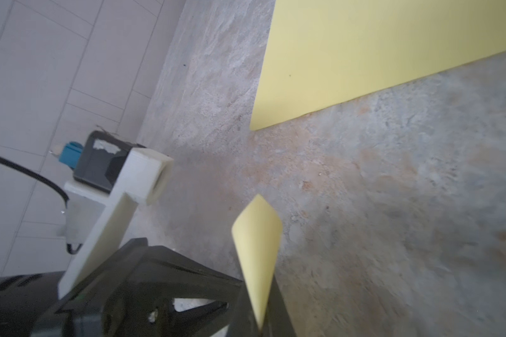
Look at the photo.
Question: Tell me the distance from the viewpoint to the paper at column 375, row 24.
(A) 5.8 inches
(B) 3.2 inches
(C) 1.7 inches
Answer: A

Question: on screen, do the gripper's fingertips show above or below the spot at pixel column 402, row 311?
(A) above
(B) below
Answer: A

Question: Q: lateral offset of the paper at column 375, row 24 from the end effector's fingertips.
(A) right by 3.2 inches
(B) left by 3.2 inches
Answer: A

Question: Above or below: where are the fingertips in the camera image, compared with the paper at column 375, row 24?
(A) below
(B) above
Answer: A

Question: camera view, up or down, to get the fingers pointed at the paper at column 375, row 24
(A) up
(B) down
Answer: A

